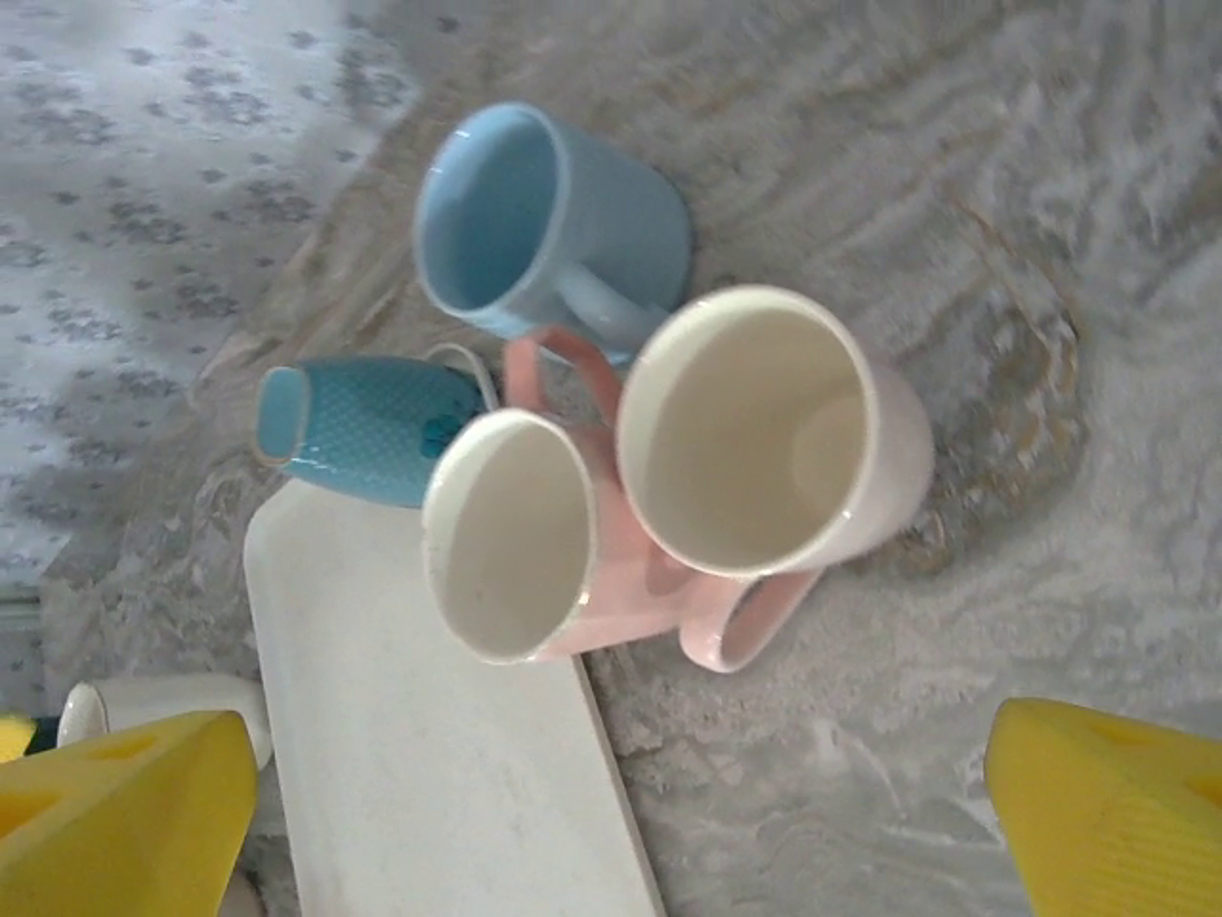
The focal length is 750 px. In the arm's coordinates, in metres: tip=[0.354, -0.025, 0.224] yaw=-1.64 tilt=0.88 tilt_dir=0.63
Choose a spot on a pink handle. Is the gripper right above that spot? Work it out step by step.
Pink handle: at (524, 383)
Spot straight below the gripper: (991, 645)
Error right in the image ≈ -0.121 m
Error up in the image ≈ 0.095 m
Image right, in the arm's axes = (cos(yaw), sin(yaw)) = (cos(-1.64), sin(-1.64)) = (-0.069, -0.998)
Image up, in the arm's axes = (-sin(yaw), cos(yaw)) = (0.998, -0.069)
Move = error right × image right + error up × image up = -0.121 × (-0.069, -0.998) + 0.095 × (0.998, -0.069) = (0.103, 0.114) m
Goal = tip + move = (0.354, -0.025) + (0.103, 0.114) = (0.457, 0.089) m
Length of the move = √(0.103² + 0.114²) = 0.154 m
Lined up (within 0.02 m)? 0.154 ≥ 0.02, so no
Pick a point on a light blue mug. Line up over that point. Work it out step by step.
Light blue mug: at (363, 428)
Spot straight below the gripper: (991, 645)
Error right in the image ≈ -0.244 m
Error up in the image ≈ 0.100 m
Image right, in the arm's axes = (cos(yaw), sin(yaw)) = (cos(-1.64), sin(-1.64)) = (-0.069, -0.998)
Image up, in the arm's axes = (-sin(yaw), cos(yaw)) = (0.998, -0.069)
Move = error right × image right + error up × image up = -0.244 × (-0.069, -0.998) + 0.100 × (0.998, -0.069) = (0.117, 0.237) m
Goal = tip + move = (0.354, -0.025) + (0.117, 0.237) = (0.471, 0.212) m
Length of the move = √(0.117² + 0.237²) = 0.264 m
Lined up before the move (within 0.02 m)? 0.264 ≥ 0.02, so no
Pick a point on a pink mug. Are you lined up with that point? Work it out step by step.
Pink mug: at (545, 568)
Spot straight below the gripper: (991, 645)
Error right in the image ≈ -0.147 m
Error up in the image ≈ 0.032 m
Image right, in the arm's axes = (cos(yaw), sin(yaw)) = (cos(-1.64), sin(-1.64)) = (-0.069, -0.998)
Image up, in the arm's axes = (-sin(yaw), cos(yaw)) = (0.998, -0.069)
Move = error right × image right + error up × image up = -0.147 × (-0.069, -0.998) + 0.032 × (0.998, -0.069) = (0.042, 0.144) m
Goal = tip + move = (0.354, -0.025) + (0.042, 0.144) = (0.396, 0.119) m
Length of the move = √(0.042² + 0.144²) = 0.150 m
Lined up (within 0.02 m)? 0.150 ≥ 0.02, so no
